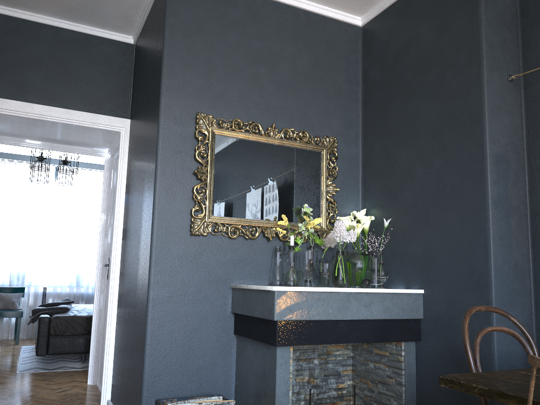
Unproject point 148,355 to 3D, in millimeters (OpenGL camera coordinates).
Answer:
(-690, -870, -2709)

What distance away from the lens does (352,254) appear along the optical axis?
3.09 m

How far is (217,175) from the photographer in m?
3.02

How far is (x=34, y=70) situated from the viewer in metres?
3.72

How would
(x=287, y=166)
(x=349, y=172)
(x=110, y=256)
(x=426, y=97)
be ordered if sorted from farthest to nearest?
(x=110, y=256) → (x=349, y=172) → (x=287, y=166) → (x=426, y=97)

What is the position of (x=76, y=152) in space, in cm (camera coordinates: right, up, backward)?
(-188, 48, -466)

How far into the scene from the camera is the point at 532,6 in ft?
8.97

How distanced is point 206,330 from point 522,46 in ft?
8.10

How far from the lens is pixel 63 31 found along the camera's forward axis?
3.85 meters

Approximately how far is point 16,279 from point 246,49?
6.08 metres

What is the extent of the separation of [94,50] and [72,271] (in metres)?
4.84

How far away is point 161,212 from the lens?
285 centimetres

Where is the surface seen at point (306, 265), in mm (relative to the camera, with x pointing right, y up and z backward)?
(228, -395, -2986)

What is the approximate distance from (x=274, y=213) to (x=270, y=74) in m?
0.96

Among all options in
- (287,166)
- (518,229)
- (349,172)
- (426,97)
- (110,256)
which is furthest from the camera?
(110,256)

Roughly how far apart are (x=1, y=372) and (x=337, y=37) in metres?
4.56

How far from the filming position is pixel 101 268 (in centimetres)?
459

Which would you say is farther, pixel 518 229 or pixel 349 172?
pixel 349 172

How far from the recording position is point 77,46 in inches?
153

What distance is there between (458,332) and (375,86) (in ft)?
5.91

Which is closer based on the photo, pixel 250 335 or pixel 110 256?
pixel 250 335

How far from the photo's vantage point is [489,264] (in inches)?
97.1

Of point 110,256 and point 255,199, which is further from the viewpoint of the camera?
point 110,256
